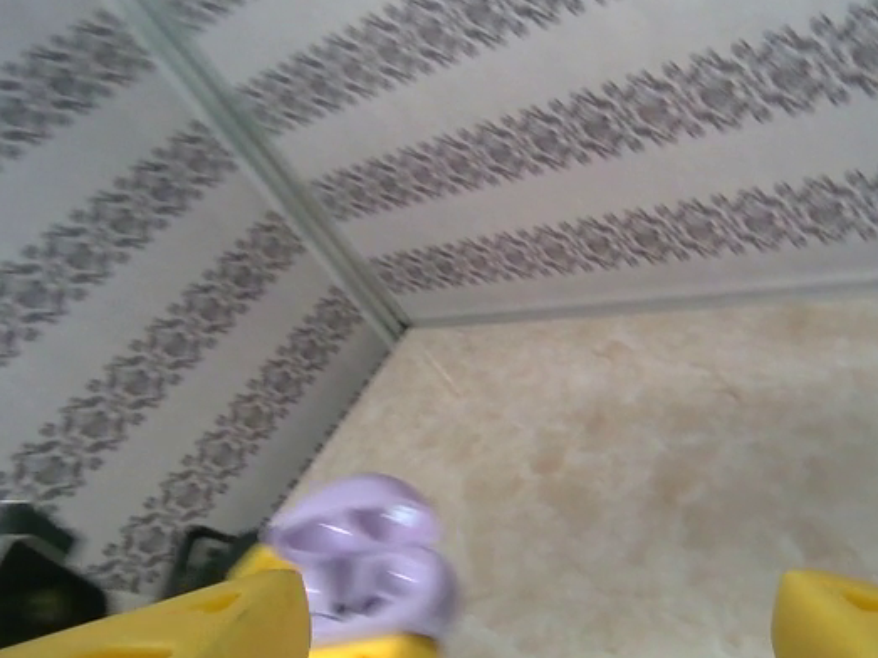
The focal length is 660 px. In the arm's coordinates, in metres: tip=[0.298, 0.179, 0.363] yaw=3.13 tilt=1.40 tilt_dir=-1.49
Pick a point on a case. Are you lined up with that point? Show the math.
Case: pixel (361, 571)
Going straight down, the gripper lands: below the picture
Offset right in the picture: about -0.073 m
Offset up in the picture: about 0.051 m
Picture right, in the arm's axes = (cos(yaw), sin(yaw)) = (cos(3.13), sin(3.13)) = (-1.000, 0.012)
Picture up, in the arm's axes = (-sin(yaw), cos(yaw)) = (-0.012, -1.000)
Move = offset right * picture right + offset up * picture up = -0.073 * (-1.000, 0.012) + 0.051 * (-0.012, -1.000) = (0.072, -0.052) m
New position = tip + move = (0.298, 0.179) + (0.072, -0.052) = (0.370, 0.127) m
Length of the move = sqrt(0.072^2 + (-0.052)^2) = 0.089 m
Lined up (within 0.02 m)? 0.089 >= 0.02, so no
